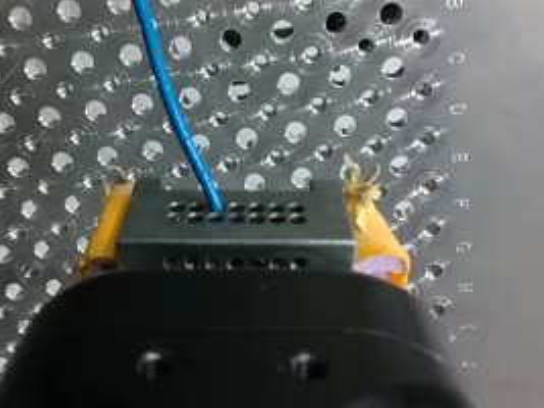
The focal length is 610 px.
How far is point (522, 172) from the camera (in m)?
0.265
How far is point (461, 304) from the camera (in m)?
0.292
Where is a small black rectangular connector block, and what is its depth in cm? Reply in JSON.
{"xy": [280, 229], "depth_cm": 10.9}
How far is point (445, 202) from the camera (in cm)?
27.4
